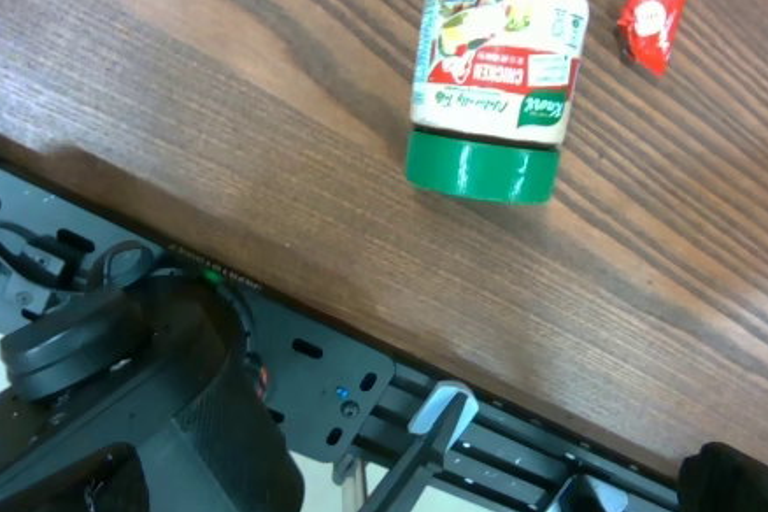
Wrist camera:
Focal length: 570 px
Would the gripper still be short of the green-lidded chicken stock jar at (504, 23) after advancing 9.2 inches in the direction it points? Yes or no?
No.

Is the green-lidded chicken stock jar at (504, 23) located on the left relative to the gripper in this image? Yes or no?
No.

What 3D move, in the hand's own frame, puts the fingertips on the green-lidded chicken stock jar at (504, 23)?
1.2 inches to the right; 2.5 inches up; 6.1 inches forward.

